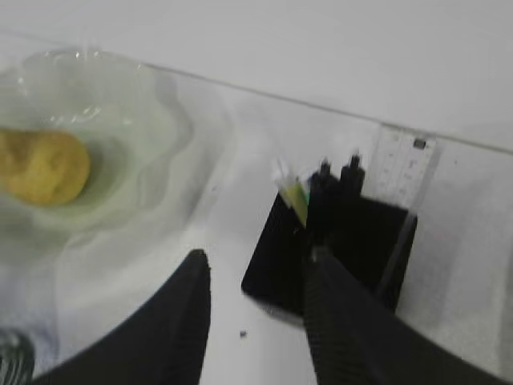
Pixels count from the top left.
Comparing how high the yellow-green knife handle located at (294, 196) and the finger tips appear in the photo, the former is higher.
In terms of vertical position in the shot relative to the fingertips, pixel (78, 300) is further down.
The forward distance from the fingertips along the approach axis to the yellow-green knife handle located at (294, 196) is 0.086 metres.
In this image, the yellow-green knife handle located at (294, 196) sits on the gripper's right.
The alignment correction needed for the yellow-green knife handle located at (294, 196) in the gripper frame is 0.023 metres to the right and 0.023 metres down.
